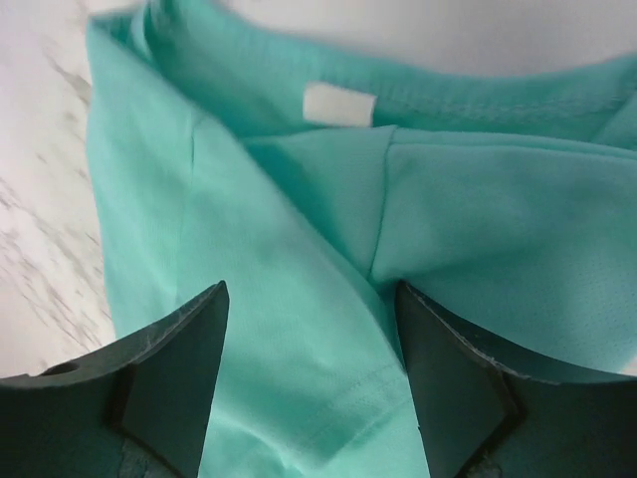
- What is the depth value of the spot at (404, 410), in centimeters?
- 14.9 cm from the camera.
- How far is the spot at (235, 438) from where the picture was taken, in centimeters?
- That's 20.7 cm.
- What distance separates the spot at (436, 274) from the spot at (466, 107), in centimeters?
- That's roughly 5.5 cm.
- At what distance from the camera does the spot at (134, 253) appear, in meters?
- The spot at (134, 253) sits about 0.209 m away.
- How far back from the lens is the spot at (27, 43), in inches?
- It's 8.8 in away.
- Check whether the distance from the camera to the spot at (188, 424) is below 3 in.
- No.
